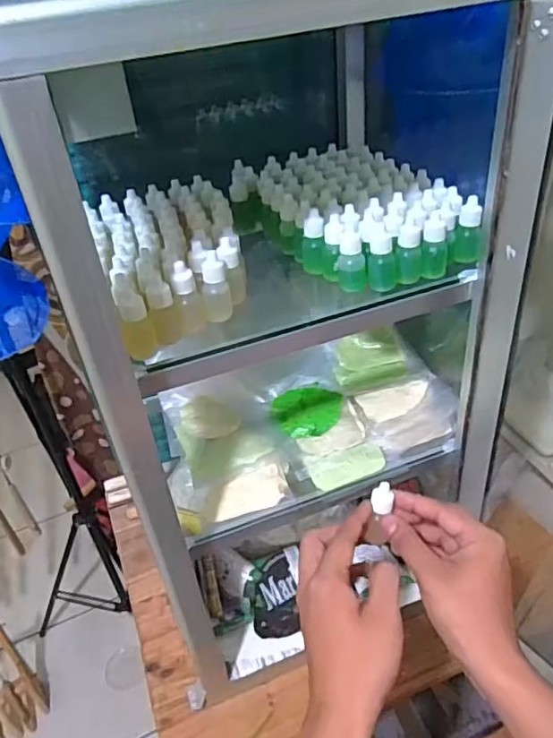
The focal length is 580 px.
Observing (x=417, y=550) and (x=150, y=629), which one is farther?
(x=150, y=629)

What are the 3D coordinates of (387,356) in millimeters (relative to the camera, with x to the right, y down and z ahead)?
(132, -15, 682)

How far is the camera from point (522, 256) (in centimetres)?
42.8

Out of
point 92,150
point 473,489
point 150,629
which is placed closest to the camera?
point 473,489

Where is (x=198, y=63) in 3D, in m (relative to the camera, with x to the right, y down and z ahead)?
(-0.121, -0.471, 0.888)

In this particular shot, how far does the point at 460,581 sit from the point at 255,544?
1.152 feet

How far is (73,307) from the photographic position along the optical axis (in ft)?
1.163

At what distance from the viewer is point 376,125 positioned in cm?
64.3

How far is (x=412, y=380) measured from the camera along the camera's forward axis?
2.148 ft

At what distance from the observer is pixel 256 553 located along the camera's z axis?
2.351ft

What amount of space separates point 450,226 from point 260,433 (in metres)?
0.282

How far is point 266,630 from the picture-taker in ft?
2.231

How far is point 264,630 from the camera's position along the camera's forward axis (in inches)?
26.78

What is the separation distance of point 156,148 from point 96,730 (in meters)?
1.436

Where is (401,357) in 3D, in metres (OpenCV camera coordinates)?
(0.147, -0.013, 0.677)

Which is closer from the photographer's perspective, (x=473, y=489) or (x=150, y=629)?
(x=473, y=489)

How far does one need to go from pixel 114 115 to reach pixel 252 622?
1.899 feet

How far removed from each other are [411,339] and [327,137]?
0.254m

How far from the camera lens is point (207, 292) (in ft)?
1.502

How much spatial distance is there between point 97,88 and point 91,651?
1.475 m

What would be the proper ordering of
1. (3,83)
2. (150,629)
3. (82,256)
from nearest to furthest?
1. (3,83)
2. (82,256)
3. (150,629)

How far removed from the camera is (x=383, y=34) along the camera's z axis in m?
0.597
